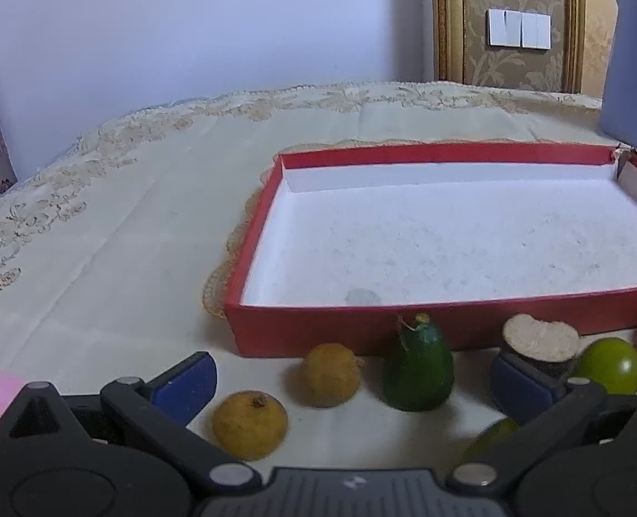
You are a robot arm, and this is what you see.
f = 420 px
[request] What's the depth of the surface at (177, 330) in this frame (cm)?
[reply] 22.0
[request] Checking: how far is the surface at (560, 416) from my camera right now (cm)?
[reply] 7.3
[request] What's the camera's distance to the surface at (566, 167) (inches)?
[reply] 12.2
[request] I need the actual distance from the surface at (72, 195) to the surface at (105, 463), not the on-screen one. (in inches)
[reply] 17.3
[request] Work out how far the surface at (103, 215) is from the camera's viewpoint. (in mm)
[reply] 356
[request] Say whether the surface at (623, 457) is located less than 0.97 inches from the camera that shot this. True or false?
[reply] False
